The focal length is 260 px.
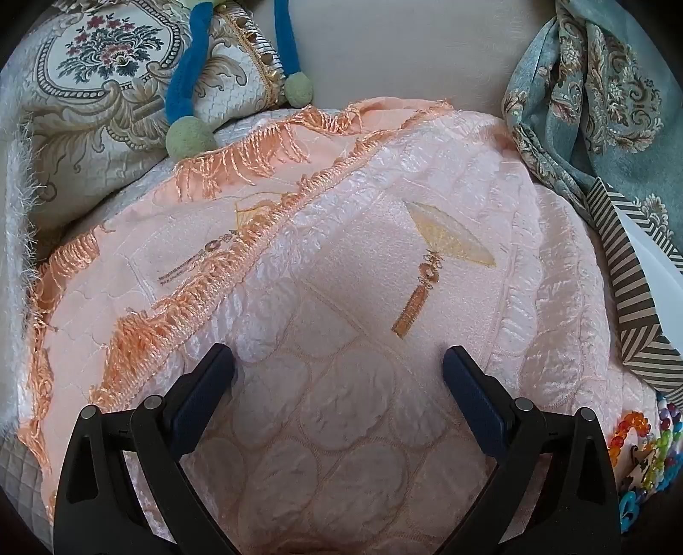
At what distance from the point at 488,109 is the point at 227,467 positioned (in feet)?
1.621

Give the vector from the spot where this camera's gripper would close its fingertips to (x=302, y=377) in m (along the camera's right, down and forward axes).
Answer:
(-0.014, 0.003, -0.032)

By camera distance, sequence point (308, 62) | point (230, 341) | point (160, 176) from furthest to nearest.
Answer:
point (308, 62), point (160, 176), point (230, 341)

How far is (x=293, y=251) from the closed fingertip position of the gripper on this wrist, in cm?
5.6

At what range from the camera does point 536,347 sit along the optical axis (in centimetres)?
10.0

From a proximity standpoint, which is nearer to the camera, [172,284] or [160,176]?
[172,284]

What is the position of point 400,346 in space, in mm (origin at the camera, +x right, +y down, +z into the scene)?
(27, 29, 109)

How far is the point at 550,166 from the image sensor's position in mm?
207

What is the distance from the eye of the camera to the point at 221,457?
7.6cm

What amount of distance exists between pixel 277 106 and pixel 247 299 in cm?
47.0

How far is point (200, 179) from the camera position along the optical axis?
192 millimetres

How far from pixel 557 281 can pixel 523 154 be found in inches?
7.67

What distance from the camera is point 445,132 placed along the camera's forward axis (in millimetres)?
246

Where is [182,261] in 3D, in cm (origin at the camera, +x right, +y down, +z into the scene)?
(-9.6, -1.2, 14.2)

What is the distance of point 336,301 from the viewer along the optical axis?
12.2 cm

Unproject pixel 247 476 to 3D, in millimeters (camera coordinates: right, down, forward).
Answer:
(-33, 72, 72)

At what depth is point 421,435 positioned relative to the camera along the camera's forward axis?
84 mm

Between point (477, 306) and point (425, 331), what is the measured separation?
35 mm

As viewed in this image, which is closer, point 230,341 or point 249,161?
point 230,341

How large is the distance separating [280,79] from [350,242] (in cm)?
45.1

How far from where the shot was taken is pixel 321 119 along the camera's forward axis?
0.244m

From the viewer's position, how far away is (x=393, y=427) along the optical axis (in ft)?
0.283

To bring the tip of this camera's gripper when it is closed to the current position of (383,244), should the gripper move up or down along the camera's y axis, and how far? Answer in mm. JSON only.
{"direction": "up", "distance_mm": 55}

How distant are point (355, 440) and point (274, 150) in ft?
0.720

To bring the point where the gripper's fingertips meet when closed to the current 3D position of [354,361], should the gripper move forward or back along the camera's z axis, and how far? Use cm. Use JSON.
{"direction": "back", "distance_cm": 2.8}

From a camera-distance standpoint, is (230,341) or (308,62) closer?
(230,341)

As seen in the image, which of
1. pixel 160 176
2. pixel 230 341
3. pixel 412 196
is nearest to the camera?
pixel 230 341
